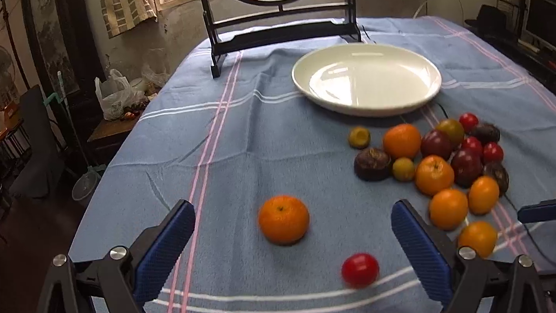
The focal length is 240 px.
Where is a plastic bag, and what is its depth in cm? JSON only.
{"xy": [115, 94], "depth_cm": 95.1}
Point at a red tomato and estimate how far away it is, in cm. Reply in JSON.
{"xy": [360, 269], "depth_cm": 15.2}
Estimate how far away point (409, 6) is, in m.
1.090
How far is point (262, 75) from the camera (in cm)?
45.0
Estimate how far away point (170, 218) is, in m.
0.088
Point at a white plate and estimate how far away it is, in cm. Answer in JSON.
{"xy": [358, 79], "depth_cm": 40.7}
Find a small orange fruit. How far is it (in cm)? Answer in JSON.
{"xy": [283, 216], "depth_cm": 19.2}
